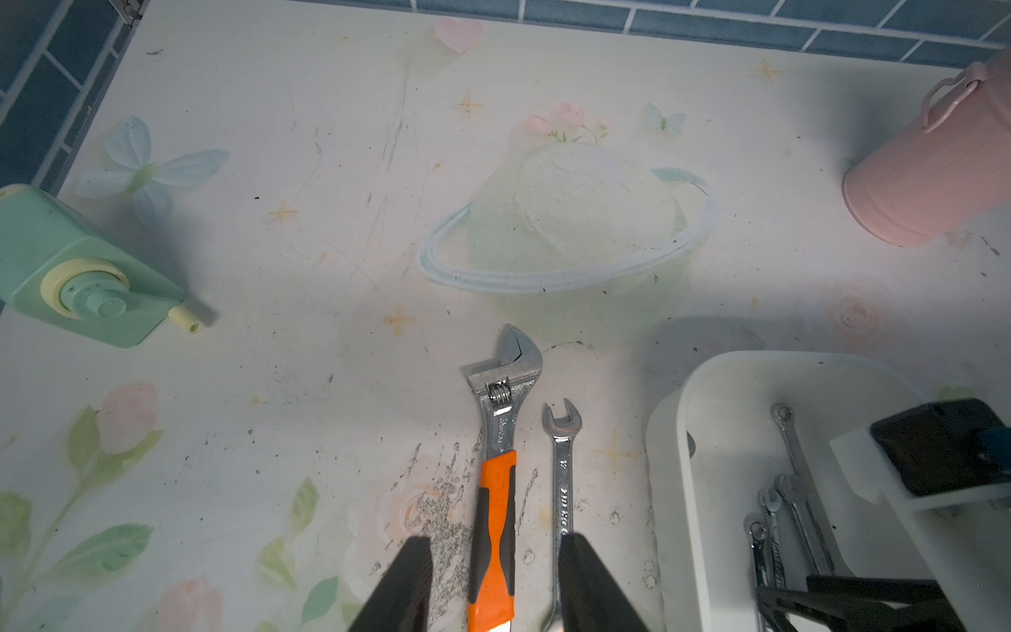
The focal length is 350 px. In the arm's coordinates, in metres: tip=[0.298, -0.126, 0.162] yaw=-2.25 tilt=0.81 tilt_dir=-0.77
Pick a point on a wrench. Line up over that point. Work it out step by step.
Wrench: at (563, 428)
Going straight down, the gripper lands at: (474, 498)
Error right in the picture ≈ 0.063 m
Error up in the picture ≈ 0.042 m
Picture right, in the arm's axes = (cos(yaw), sin(yaw)) = (cos(-2.25), sin(-2.25)) = (-0.628, -0.778)
Picture up, in the arm's axes = (-sin(yaw), cos(yaw)) = (0.778, -0.628)
Move = error right × picture right + error up × picture up = 0.063 × (-0.628, -0.778) + 0.042 × (0.778, -0.628) = (-0.007, -0.075) m
Target = tip + move = (0.298, -0.126) + (-0.007, -0.075) = (0.291, -0.201) m
Distance to move = √((-0.007)² + (-0.075)²) = 0.075 m
Lined up before the move (within 0.02 m)? 0.075 ≥ 0.02, so no
